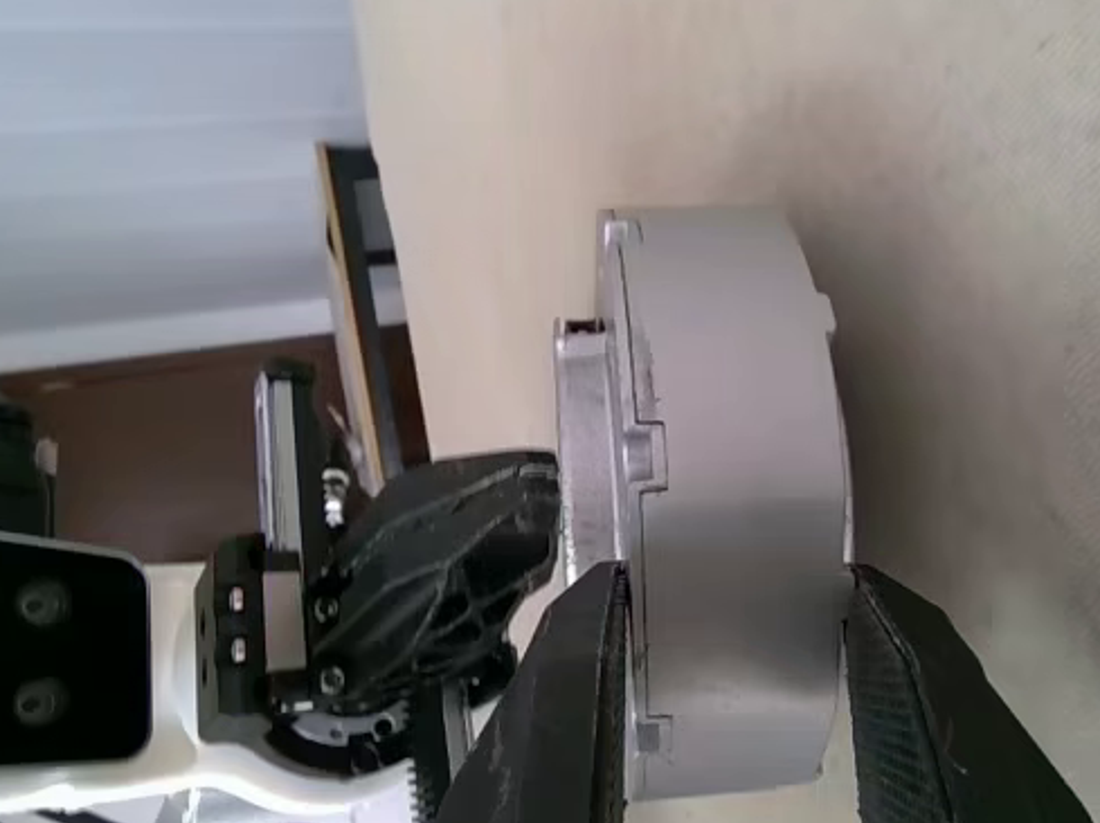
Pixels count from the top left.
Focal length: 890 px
How long is the motor housing at (732, 495) physically (inches)? Probably 2.8 inches.
please estimate depth for the motor housing at (732, 495)
Answer in inches. Maybe 3.6 inches.
